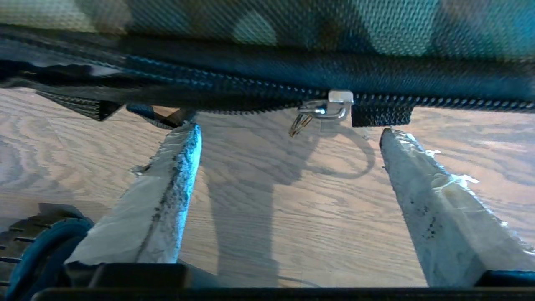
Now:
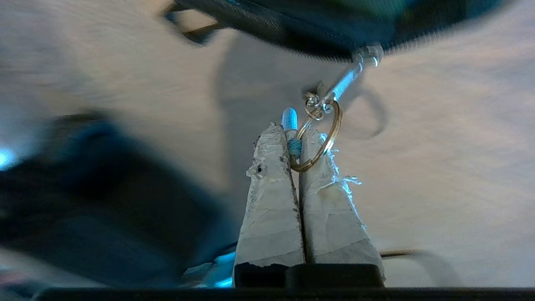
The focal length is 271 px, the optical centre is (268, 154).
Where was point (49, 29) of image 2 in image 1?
out of view
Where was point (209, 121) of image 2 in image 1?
[197, 213]
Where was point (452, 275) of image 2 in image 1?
out of view
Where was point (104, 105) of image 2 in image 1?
[70, 207]
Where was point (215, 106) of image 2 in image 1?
[203, 199]
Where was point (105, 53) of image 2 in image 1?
[65, 155]
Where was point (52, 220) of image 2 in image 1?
out of view
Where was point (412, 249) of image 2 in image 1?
out of view
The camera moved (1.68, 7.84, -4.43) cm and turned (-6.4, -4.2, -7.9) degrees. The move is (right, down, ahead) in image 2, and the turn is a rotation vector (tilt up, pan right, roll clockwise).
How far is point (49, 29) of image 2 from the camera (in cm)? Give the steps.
In image 1: out of view, so can't triangulate
Depth ≈ 38.7 cm
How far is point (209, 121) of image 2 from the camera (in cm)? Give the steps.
In image 1: (197, 213)
Lens distortion: small
Without the rotation = (197, 213) rotated by (6.4, 4.2, 7.9) degrees = (214, 173)
Disparity in y = 173 - 121 = 52 px
Pixels from centre = 173 - 154 = 19 px
Depth = (focal length · move down - pixels from centre · move ahead) / disparity = (271 · 7.84 - 19 · (-4.43)) / 52 = (2124.64 - (-84.17)) / 52 = 2208.81 / 52 = 42.5 cm
